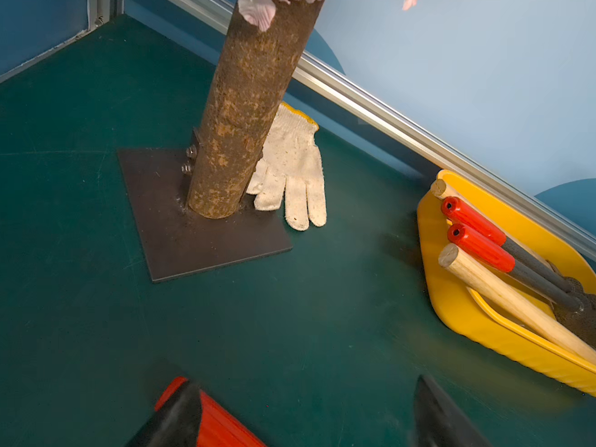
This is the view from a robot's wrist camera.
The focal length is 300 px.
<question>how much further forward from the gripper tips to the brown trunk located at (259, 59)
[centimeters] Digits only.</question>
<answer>15.3</answer>
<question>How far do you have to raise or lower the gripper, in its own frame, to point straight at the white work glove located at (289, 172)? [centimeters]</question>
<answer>4.8 down</answer>
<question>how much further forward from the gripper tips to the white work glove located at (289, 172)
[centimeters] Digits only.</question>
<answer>30.6</answer>
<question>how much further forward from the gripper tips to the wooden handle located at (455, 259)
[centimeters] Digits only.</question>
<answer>18.3</answer>
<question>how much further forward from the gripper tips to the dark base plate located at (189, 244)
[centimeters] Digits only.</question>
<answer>16.8</answer>
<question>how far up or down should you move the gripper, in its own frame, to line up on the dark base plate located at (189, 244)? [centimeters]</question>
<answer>6.1 down</answer>
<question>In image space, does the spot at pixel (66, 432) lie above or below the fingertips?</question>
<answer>below</answer>
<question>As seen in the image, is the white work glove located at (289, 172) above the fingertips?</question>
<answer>yes</answer>
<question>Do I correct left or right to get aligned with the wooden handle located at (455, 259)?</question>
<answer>right</answer>
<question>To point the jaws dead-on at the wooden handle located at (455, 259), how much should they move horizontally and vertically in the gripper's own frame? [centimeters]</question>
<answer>14.6 right; 8.7 down</answer>
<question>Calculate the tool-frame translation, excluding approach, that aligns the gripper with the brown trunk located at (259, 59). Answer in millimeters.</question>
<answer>30 left; 81 up</answer>
